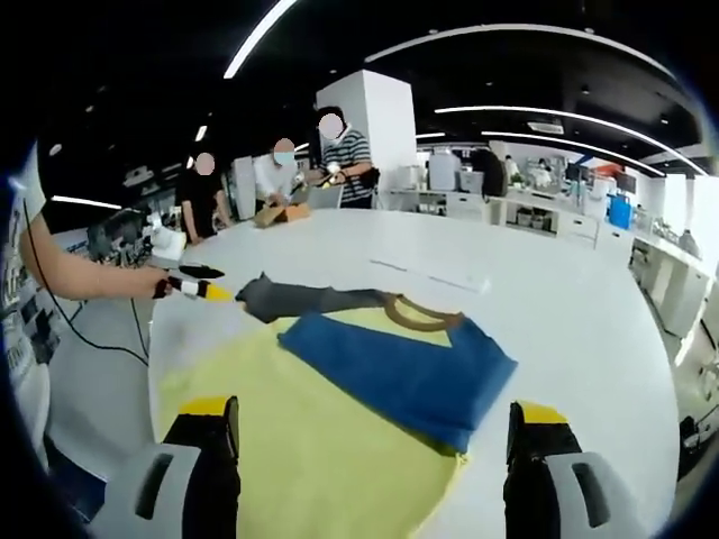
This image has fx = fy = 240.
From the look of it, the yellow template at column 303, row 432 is 0.2 m from the camera.
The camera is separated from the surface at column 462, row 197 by 2.1 m.
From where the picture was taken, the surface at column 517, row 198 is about 1.9 m away.
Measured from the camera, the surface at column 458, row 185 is 2.2 m away.
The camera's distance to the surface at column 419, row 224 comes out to 0.9 m.
